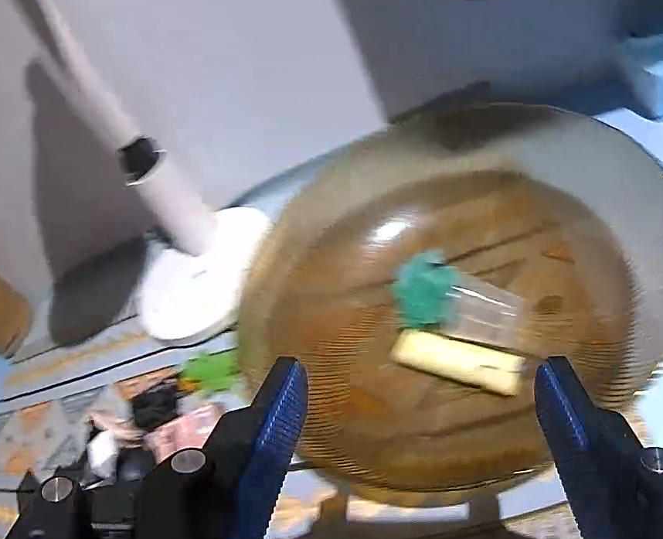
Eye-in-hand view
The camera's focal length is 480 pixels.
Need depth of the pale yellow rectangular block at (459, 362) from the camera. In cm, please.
26.9
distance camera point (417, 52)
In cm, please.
38.8
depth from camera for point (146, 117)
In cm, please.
43.8
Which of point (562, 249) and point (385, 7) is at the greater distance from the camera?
point (385, 7)
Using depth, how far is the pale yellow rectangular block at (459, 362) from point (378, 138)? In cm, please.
17.7
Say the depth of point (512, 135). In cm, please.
32.4
